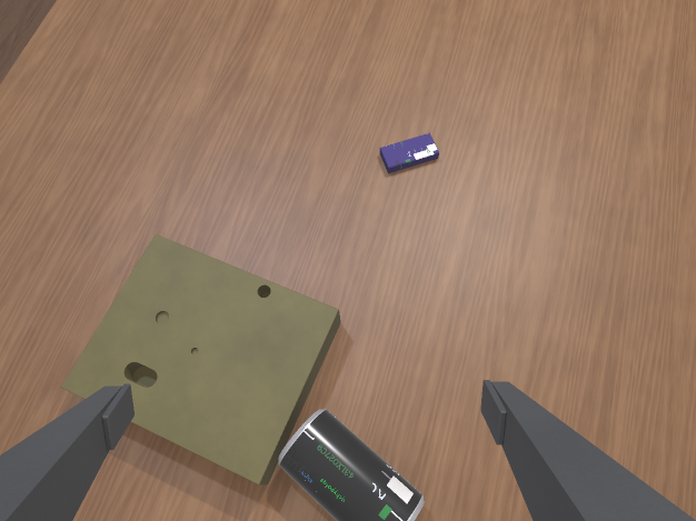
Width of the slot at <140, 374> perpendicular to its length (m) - 0.018 m
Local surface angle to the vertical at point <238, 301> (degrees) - 90°
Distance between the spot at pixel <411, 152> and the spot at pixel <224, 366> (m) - 0.325 m
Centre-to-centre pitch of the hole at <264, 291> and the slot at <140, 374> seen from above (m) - 0.140 m
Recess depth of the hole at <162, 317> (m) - 0.004 m
